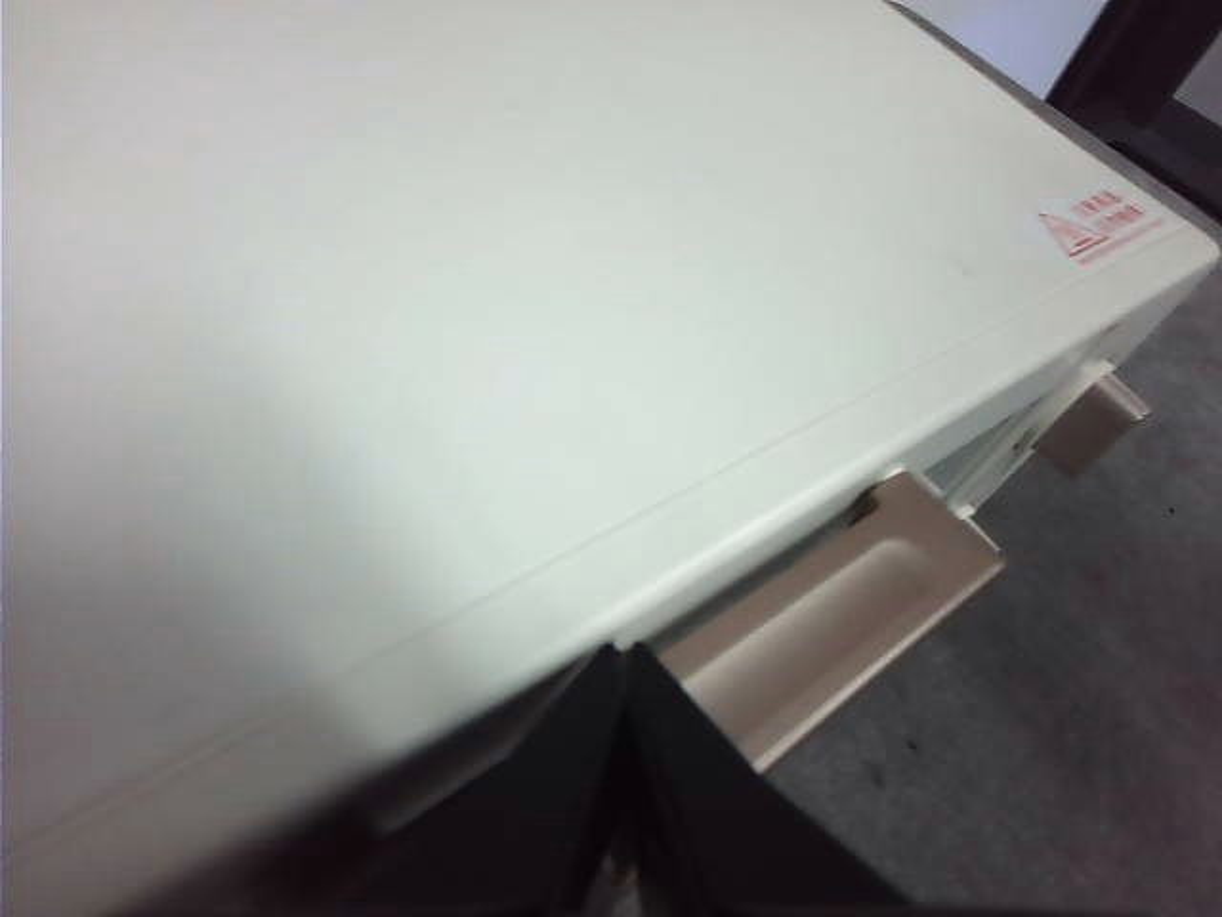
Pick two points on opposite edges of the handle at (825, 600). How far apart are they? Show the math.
Physical span ≈ 2.2 cm
Endpoints: (795, 564), (882, 668)
Span in the image = √((882 − 795)² + (668 − 564)²) = 136 px
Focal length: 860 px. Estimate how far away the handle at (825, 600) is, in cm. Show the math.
Depth = focal length × physical span ÷ span in the image = 860 × 2.2 ÷ 136 = 13.9 cm
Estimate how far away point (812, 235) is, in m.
0.194
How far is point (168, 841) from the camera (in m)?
0.097
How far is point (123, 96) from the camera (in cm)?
17.2
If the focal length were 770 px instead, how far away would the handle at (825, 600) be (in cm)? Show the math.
Depth = focal length × physical span ÷ span in the image = 770 × 2.2 ÷ 136 = 12.5 cm
